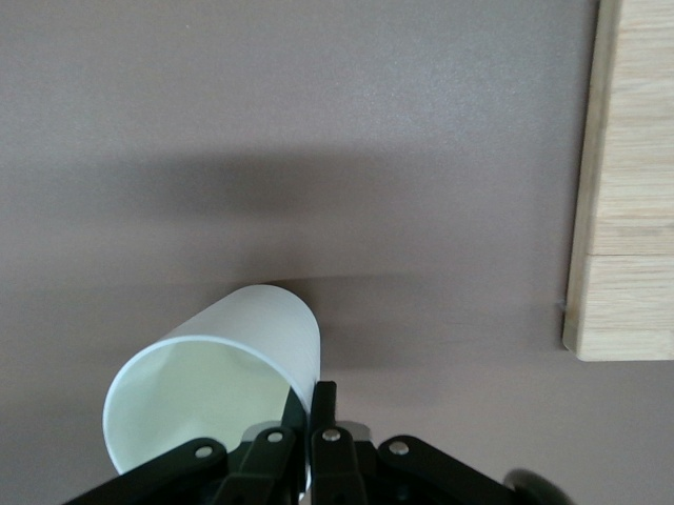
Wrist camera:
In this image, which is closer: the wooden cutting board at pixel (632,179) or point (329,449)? Point (329,449) is the nearer one.
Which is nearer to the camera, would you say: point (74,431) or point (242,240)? It looks like point (242,240) is nearer.
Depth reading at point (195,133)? I'd say 0.188 metres.
